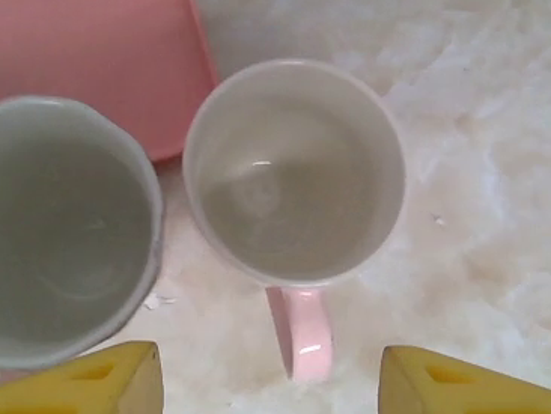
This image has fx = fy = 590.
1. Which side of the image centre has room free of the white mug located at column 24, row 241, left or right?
Right
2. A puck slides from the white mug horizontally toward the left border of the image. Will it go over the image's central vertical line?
No
